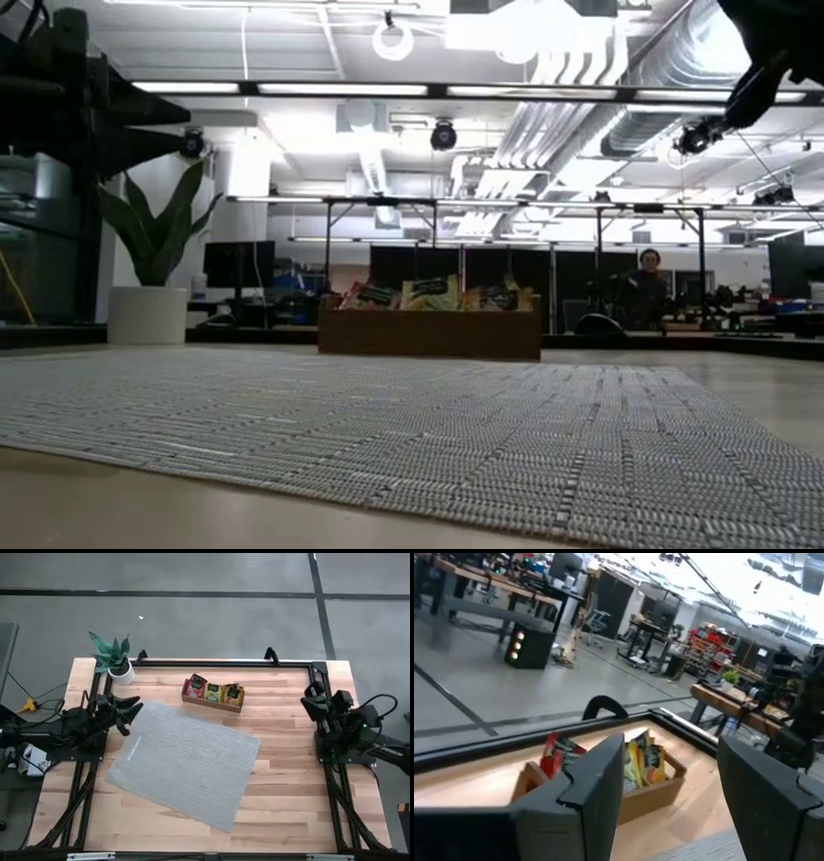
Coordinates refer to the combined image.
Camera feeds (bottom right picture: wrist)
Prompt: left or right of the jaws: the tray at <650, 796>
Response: left

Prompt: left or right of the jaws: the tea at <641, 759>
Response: left

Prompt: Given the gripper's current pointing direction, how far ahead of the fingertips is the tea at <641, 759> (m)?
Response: around 0.274 meters

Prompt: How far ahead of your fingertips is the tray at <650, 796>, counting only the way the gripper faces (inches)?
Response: around 9.7 inches

